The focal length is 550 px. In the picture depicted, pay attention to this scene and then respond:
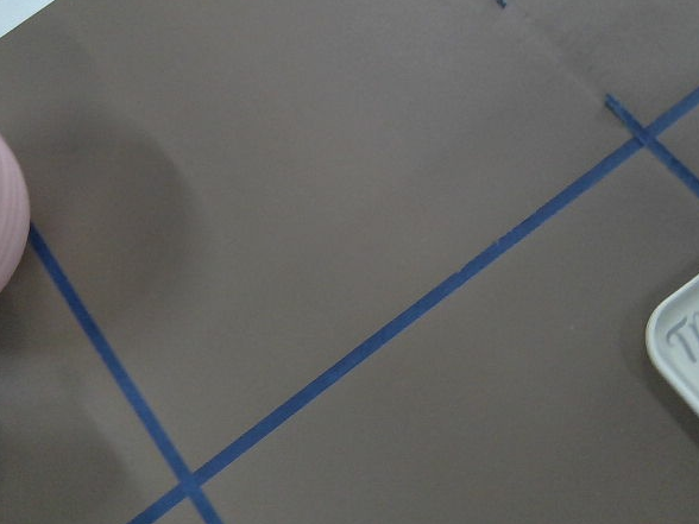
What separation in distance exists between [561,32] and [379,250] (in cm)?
21.7

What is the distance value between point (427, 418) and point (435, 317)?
0.067 m

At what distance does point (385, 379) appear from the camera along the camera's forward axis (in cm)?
37.2

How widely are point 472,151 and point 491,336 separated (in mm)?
134

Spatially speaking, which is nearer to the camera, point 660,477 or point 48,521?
point 660,477

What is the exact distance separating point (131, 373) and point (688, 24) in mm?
480

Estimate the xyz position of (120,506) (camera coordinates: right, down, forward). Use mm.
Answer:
(-153, 164, 372)

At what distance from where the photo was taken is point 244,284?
1.303 ft

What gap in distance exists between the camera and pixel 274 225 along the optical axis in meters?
0.404

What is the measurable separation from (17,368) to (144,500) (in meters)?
0.135

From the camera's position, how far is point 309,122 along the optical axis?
0.419 meters

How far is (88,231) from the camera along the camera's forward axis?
0.418 metres

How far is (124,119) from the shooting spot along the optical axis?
436mm

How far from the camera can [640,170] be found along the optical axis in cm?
38.5

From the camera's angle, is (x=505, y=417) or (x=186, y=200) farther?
(x=186, y=200)

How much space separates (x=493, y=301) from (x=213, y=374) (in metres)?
0.200

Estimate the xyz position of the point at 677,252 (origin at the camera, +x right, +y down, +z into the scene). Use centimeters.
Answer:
(22.1, -0.6, 37.0)

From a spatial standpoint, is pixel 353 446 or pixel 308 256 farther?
pixel 308 256

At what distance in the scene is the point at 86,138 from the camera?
0.436 metres

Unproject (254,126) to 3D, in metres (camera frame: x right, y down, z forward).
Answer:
(-0.072, -0.104, 0.424)

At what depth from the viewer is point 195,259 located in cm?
40.5
